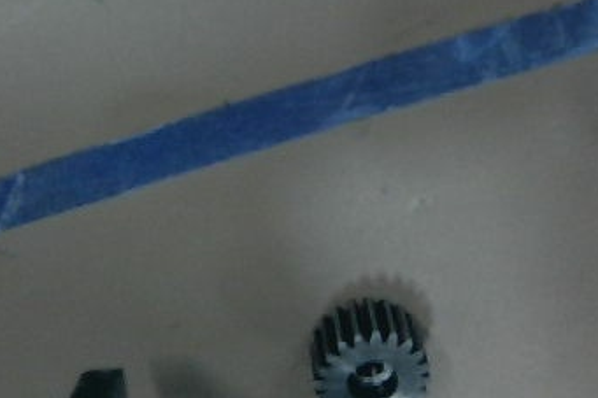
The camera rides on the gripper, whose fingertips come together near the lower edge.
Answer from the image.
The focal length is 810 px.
| shift to point the fingers at the small toothed steel bearing gear | Left by 1mm, then up by 11mm. |
